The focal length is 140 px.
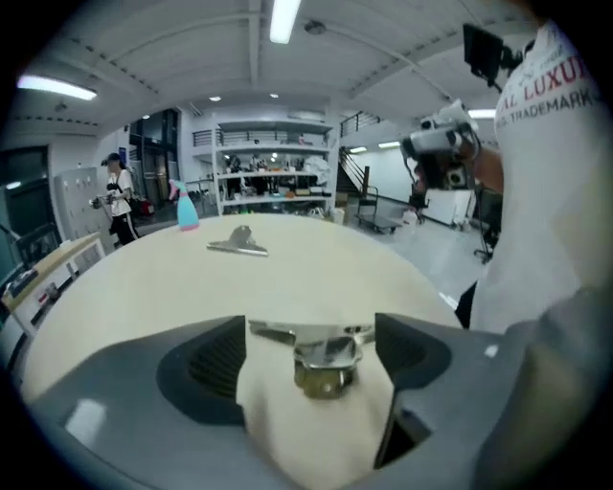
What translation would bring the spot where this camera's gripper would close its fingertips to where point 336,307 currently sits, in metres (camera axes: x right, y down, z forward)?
(0.032, 0.037, 0.085)

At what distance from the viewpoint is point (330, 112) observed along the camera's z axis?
2133mm

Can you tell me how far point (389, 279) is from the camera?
0.246m

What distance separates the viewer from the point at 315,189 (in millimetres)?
2329

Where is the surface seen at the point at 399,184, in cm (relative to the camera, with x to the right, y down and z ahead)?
(334.3, -222.3, 455.1)

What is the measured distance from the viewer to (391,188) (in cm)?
492.1

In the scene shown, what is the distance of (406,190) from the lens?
14.427 feet

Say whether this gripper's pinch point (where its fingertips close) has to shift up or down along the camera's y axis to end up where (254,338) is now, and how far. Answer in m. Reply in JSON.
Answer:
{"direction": "down", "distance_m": 0.065}

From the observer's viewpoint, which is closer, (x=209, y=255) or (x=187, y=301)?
(x=187, y=301)

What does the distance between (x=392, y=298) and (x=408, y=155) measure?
21.7 cm

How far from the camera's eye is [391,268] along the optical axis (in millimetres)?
279

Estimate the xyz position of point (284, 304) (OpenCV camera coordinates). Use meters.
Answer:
(-0.034, 0.087, 0.197)

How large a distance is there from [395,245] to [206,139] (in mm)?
8348

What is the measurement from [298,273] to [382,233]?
2.930 metres

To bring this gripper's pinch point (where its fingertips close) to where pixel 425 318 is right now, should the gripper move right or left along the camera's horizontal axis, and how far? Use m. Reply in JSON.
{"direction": "right", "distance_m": 0.164}

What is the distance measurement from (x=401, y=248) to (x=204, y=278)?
2739 mm

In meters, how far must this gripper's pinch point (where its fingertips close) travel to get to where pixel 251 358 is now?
0.111

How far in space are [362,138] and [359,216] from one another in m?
4.234

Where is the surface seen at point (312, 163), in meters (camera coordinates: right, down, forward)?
(0.068, -1.312, 2.135)

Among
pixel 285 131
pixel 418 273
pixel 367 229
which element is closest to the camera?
pixel 418 273

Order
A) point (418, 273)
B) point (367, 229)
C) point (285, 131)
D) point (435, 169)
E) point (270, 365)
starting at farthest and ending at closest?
1. point (367, 229)
2. point (285, 131)
3. point (418, 273)
4. point (435, 169)
5. point (270, 365)

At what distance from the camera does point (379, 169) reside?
16.688 ft

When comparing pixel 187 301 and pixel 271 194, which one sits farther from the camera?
pixel 271 194

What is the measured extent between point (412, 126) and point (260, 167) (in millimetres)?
3891

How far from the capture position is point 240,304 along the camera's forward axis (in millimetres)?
192

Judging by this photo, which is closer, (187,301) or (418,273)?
(187,301)

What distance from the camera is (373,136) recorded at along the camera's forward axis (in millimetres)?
4377
